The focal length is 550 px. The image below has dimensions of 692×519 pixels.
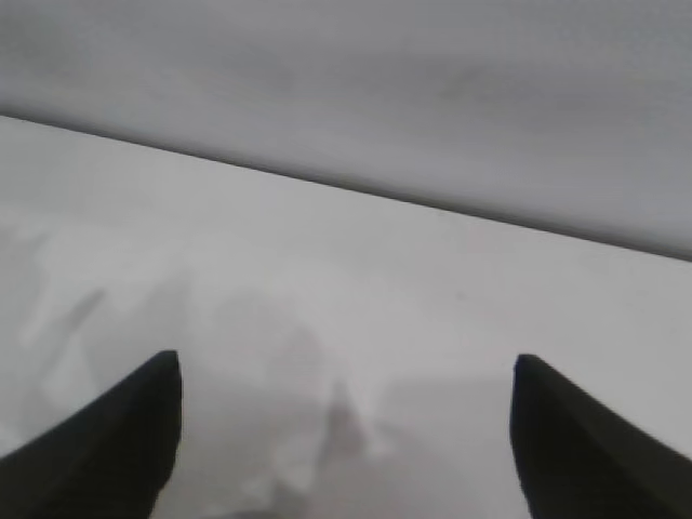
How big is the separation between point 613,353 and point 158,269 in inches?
11.65

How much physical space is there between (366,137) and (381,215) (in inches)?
2.17

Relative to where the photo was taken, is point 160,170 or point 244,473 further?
point 160,170

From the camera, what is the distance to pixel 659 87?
0.907ft

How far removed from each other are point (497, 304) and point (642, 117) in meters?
0.13

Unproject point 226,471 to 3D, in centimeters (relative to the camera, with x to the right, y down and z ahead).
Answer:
(-6.8, 12.4, 30.8)

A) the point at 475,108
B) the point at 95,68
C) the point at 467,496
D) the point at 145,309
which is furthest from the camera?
the point at 95,68

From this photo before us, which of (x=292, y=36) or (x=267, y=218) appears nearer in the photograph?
(x=292, y=36)

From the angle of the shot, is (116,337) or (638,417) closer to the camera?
(638,417)

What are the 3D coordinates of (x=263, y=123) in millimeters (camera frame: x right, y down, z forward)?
(-65, -93, 416)

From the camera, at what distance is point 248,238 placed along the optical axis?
39.3 centimetres

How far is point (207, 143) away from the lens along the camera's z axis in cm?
45.8

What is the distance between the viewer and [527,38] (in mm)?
278

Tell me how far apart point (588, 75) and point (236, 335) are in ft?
0.82

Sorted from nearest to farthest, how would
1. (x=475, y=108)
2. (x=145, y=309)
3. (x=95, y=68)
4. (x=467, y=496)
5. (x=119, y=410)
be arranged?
(x=119, y=410) < (x=467, y=496) < (x=475, y=108) < (x=145, y=309) < (x=95, y=68)

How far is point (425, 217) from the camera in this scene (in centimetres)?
38.1

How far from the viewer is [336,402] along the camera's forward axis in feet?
1.04

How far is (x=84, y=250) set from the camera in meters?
0.42

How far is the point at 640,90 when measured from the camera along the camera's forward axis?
0.28 m

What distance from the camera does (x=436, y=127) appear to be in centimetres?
35.3

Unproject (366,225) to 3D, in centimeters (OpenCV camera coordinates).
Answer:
(1.1, -1.6, 38.7)

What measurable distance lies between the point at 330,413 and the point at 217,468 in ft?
0.22

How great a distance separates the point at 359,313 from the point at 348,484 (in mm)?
98
